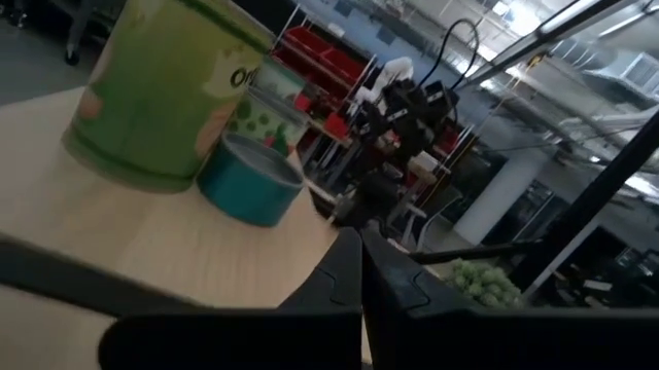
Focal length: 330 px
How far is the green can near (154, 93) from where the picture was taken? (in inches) 5.9 in
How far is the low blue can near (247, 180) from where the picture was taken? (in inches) 7.5 in
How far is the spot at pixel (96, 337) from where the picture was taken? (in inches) 3.6 in
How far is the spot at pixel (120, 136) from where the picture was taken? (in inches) 6.0 in
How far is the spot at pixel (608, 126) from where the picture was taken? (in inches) 165.1 in
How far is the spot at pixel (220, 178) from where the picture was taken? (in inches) 7.6 in
